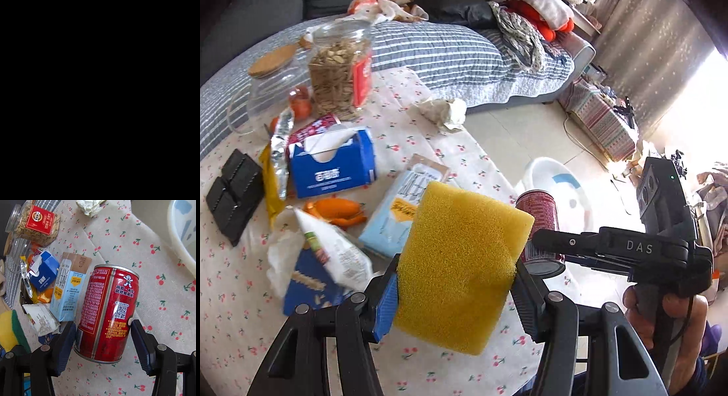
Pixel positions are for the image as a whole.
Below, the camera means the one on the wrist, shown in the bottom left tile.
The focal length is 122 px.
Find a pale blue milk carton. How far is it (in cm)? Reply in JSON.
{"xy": [67, 293], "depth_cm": 19.8}
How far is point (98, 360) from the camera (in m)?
0.094
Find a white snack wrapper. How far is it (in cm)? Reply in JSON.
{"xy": [42, 317], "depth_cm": 22.1}
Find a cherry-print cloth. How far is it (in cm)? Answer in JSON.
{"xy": [163, 310], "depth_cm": 13.0}
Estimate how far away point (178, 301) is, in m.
0.121
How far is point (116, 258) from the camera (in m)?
0.179
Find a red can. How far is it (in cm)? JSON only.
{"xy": [107, 310], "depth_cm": 9.8}
